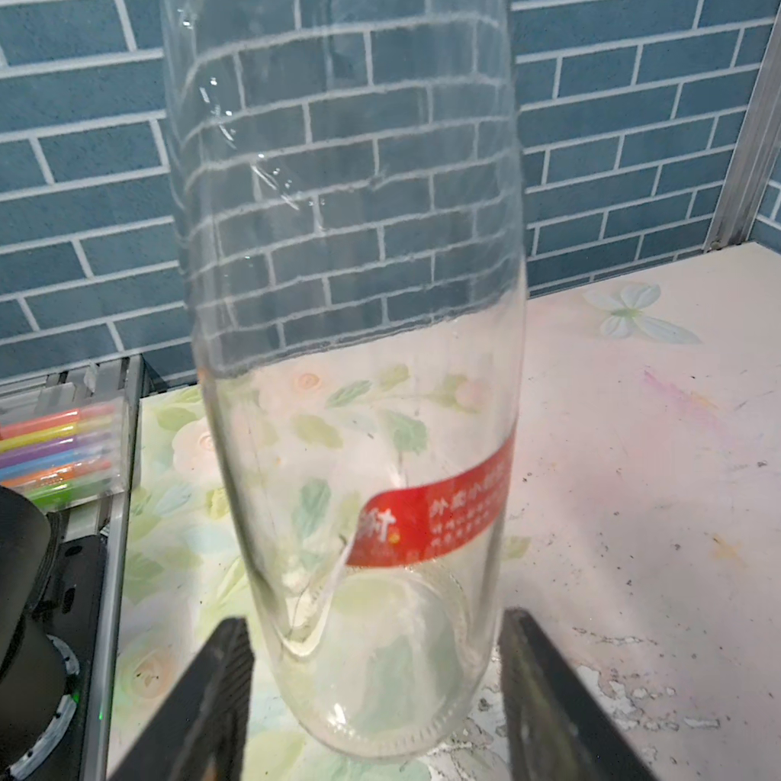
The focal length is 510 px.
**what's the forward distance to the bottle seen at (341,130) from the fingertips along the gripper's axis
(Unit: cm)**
about 2.0 centimetres

